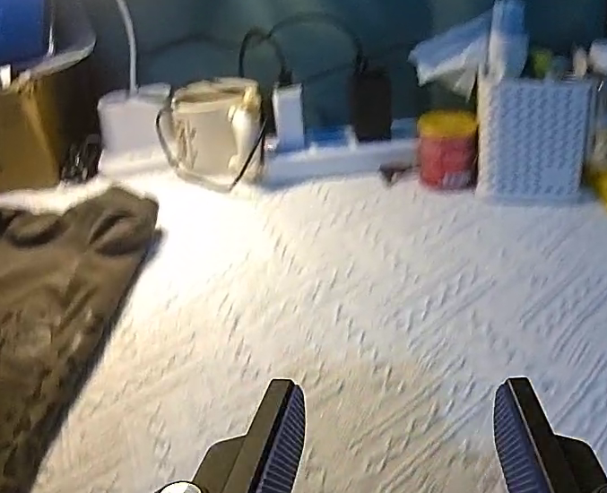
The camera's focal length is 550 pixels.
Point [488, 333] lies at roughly 33.7 centimetres from the camera.
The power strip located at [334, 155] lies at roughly 54.2 centimetres from the camera.
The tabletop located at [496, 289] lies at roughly 37.3 centimetres from the camera.
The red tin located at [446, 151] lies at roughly 48.5 centimetres from the camera.
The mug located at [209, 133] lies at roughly 55.7 centimetres from the camera.
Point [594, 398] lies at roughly 27.5 centimetres from the camera.
